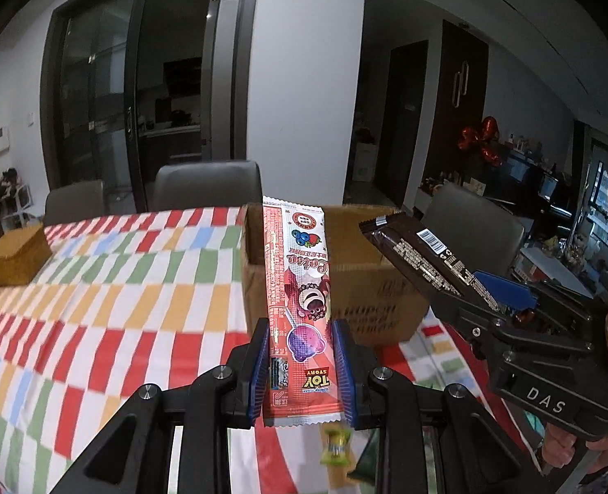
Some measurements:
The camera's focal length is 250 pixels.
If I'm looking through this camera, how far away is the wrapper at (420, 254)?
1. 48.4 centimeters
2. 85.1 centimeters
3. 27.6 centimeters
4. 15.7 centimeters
4
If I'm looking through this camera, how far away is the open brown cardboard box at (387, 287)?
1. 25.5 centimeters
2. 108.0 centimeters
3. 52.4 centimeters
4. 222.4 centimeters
1
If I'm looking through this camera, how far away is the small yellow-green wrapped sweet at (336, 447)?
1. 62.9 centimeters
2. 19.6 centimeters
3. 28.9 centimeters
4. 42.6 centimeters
2
